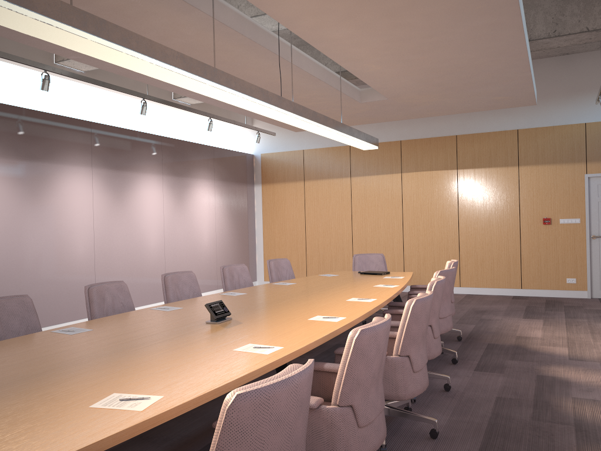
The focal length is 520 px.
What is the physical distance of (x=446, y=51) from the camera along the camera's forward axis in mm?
5140

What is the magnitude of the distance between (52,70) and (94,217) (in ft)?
8.69

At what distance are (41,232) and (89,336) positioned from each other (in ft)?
14.0

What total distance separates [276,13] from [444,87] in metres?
3.16

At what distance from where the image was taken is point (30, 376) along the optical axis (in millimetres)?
2452

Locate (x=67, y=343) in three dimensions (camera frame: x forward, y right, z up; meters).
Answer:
(3.13, -1.40, -0.71)

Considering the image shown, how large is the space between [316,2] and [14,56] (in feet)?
11.0

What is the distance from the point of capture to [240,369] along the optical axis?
2.48 meters

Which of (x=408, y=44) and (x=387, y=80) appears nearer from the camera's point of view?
(x=408, y=44)

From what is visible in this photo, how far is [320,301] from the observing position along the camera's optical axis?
14.9ft

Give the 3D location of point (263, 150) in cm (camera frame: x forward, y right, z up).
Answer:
(1185, -83, 172)

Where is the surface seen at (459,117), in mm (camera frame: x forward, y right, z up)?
(9943, 3044, 2069)

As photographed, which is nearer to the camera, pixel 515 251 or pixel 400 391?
pixel 400 391

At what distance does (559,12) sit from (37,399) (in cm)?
723

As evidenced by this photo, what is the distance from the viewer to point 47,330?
3549 mm

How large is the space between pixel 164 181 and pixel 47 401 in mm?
7428

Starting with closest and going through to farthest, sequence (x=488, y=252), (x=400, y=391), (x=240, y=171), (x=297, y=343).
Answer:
(x=297, y=343)
(x=400, y=391)
(x=488, y=252)
(x=240, y=171)

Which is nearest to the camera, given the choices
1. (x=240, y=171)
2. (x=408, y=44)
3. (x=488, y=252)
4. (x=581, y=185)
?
(x=408, y=44)

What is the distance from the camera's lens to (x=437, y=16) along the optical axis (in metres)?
4.25

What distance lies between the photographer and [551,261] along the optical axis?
365 inches

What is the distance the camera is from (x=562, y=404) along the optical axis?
13.0ft

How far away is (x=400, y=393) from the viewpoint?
3216 millimetres

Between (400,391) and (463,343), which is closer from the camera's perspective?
(400,391)
